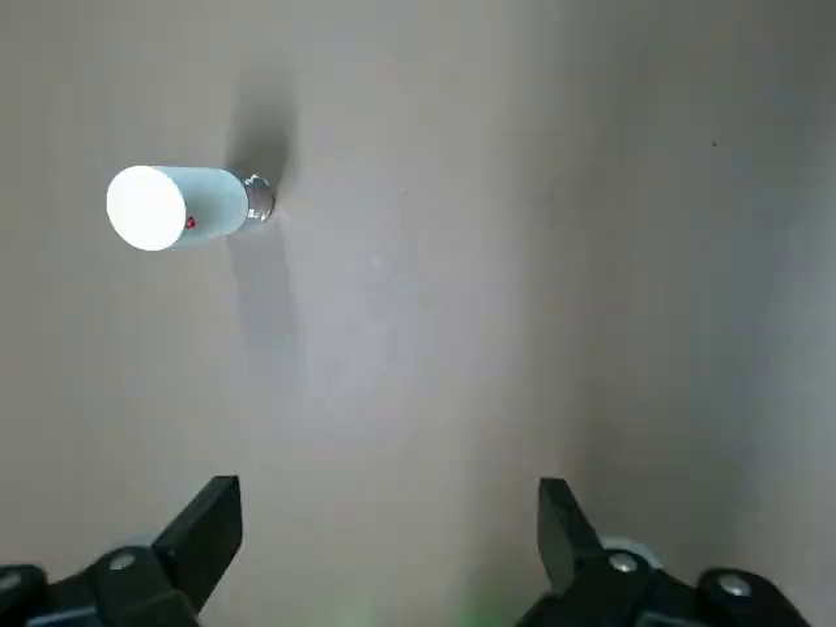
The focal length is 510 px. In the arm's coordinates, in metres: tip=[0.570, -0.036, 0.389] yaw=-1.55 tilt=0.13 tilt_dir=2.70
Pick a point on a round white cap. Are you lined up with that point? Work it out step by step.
Round white cap: pixel (146, 205)
Where the gripper would land: (439, 281)
Error right in the image ≈ -0.197 m
Error up in the image ≈ 0.083 m
Image right, in the arm's axes = (cos(yaw), sin(yaw)) = (cos(-1.55), sin(-1.55)) = (0.021, -1.000)
Image up, in the arm's axes = (-sin(yaw), cos(yaw)) = (1.000, 0.021)
Move = error right × image right + error up × image up = -0.197 × (0.021, -1.000) + 0.083 × (1.000, 0.021) = (0.079, 0.199) m
Goal = tip + move = (0.570, -0.036) + (0.079, 0.199) = (0.649, 0.163) m
Length of the move = √(0.079² + 0.199²) = 0.214 m
Lined up (within 0.02 m)? 0.214 ≥ 0.02, so no
